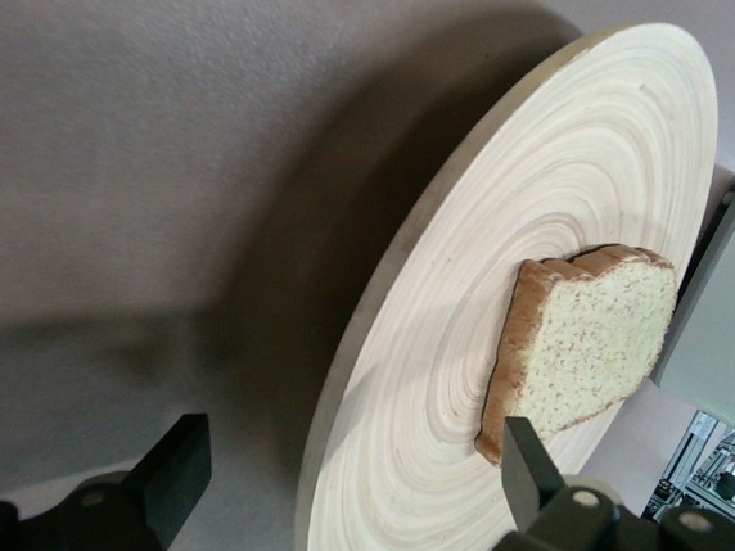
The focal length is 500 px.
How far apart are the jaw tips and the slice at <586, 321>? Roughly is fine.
6in.
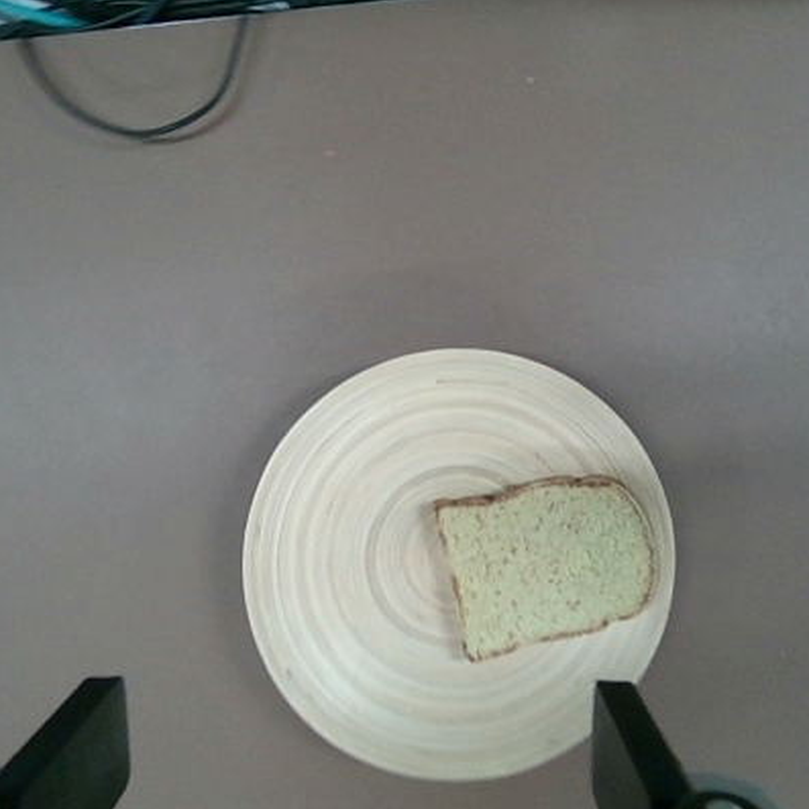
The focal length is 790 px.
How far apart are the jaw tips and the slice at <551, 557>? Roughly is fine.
16in.
